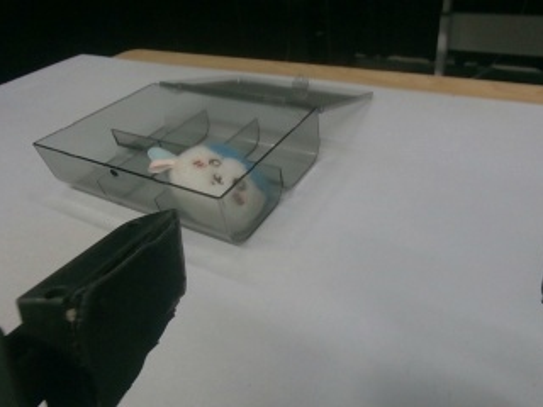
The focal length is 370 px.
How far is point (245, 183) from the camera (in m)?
0.224
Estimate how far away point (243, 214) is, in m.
0.230
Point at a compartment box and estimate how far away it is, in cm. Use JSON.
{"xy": [197, 148], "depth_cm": 25.1}
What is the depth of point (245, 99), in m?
0.320
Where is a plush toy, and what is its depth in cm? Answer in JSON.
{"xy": [209, 168], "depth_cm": 23.8}
